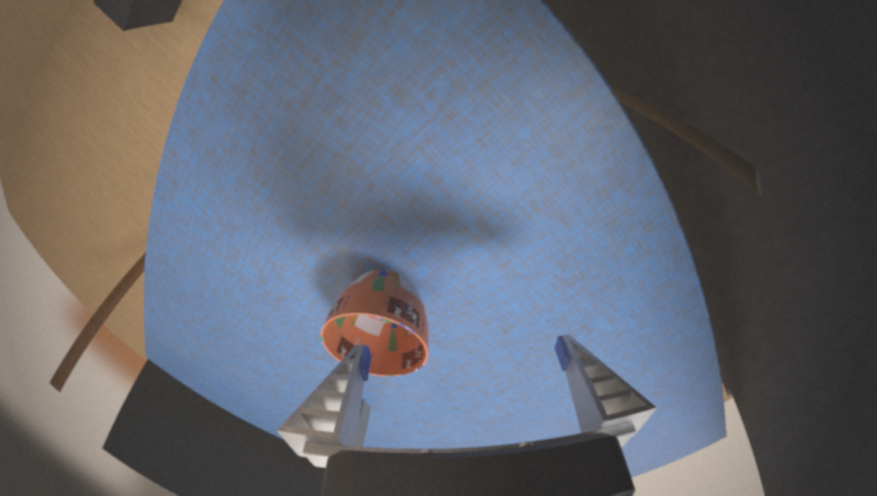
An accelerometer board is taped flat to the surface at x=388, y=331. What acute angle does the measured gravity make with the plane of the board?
Approx. 18 degrees.
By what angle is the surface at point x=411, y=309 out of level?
Approx. 83 degrees.
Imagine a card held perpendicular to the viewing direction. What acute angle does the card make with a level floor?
Approx. 38 degrees.
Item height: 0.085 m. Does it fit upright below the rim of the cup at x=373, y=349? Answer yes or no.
No.
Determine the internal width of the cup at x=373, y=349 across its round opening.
Approx. 0.074 m.
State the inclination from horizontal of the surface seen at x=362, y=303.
Approx. 86 degrees.
